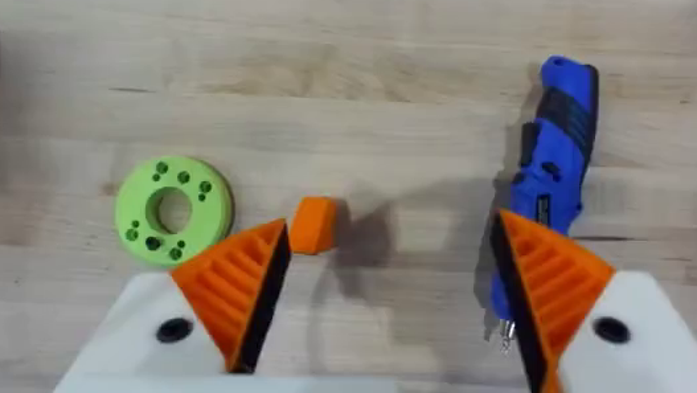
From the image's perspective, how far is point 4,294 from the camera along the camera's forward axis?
420 millimetres

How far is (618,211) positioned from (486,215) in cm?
10.7

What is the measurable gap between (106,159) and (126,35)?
0.108m

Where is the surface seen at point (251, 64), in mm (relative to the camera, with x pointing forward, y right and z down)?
(414, -81, -111)

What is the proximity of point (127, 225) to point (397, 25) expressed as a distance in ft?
0.892

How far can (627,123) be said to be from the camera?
0.383 meters

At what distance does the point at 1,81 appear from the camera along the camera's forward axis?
0.432 meters

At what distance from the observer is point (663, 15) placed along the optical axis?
38.6 cm

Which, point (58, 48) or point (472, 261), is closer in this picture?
point (472, 261)

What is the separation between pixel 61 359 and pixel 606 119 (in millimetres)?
490

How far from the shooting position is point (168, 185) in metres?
0.392

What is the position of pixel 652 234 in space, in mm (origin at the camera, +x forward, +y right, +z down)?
(375, 245, 31)

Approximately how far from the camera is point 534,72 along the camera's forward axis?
39.2cm

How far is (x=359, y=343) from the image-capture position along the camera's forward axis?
39.1 cm

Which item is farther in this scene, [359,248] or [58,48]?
[58,48]

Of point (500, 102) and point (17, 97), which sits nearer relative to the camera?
point (500, 102)

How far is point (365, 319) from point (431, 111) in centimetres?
17.9

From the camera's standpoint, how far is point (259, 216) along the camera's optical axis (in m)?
0.405

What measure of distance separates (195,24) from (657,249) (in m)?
0.426

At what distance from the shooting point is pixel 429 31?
402mm

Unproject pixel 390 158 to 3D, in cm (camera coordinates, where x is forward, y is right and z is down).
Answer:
(39.8, 3.5, -3.2)
